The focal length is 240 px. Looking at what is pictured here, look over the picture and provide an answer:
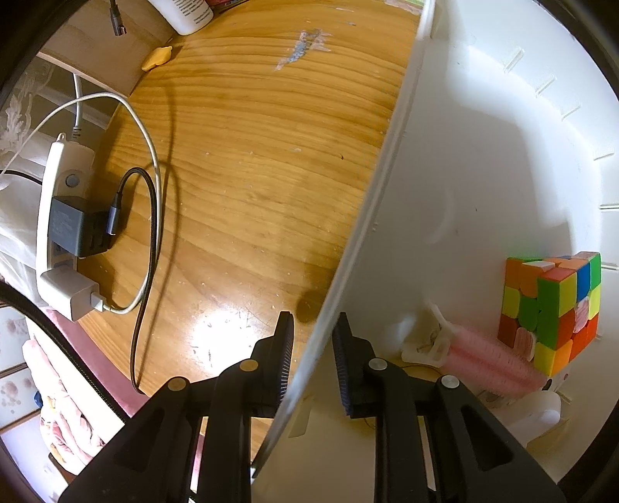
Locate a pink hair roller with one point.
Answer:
(487,360)

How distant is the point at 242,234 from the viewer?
0.12m

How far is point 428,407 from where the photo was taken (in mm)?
61

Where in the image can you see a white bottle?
(185, 15)

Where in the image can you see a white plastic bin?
(387, 163)

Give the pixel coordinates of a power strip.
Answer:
(45, 207)

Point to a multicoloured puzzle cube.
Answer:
[551,311]
